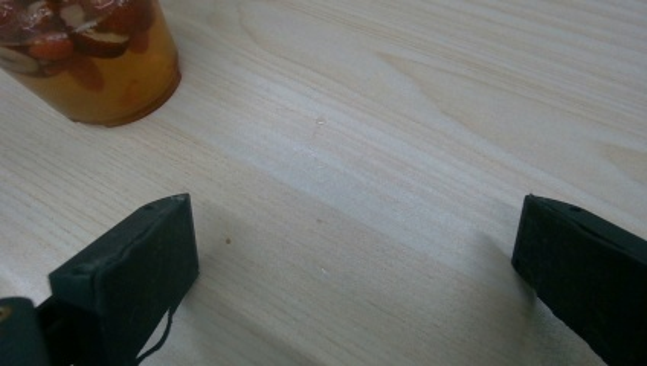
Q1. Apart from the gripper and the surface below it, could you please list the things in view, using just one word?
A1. Cup

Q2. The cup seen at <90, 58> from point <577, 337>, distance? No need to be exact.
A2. 6 in

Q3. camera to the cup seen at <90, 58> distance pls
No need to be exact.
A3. 4 in

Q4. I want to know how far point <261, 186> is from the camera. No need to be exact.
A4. 4 in

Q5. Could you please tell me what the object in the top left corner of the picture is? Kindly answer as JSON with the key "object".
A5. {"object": "clear cup of amber liquid with red and brown pieces in it"}

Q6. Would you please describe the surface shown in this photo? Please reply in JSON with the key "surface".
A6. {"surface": "light wood-grain tabletop"}

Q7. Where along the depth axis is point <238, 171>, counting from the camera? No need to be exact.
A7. 4 in

